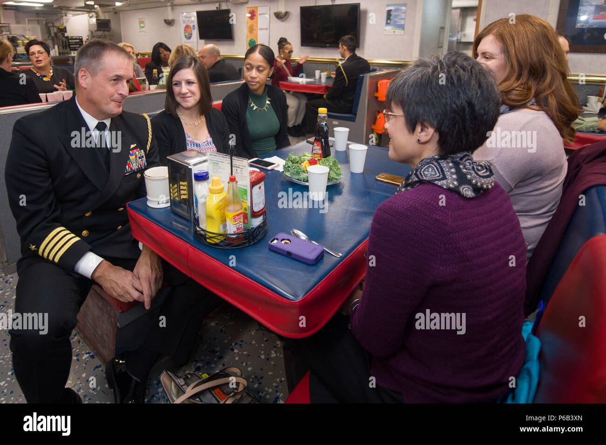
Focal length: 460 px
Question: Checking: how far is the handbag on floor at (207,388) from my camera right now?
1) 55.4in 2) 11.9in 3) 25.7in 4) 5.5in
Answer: 1

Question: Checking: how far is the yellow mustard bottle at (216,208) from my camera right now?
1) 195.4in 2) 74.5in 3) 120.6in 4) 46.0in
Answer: 4

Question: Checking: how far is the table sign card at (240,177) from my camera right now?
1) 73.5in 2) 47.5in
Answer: 2

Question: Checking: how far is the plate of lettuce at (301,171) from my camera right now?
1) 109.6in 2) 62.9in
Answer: 2

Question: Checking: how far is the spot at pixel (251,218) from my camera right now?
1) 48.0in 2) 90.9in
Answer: 1

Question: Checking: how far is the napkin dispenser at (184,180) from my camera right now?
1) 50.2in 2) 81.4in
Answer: 1

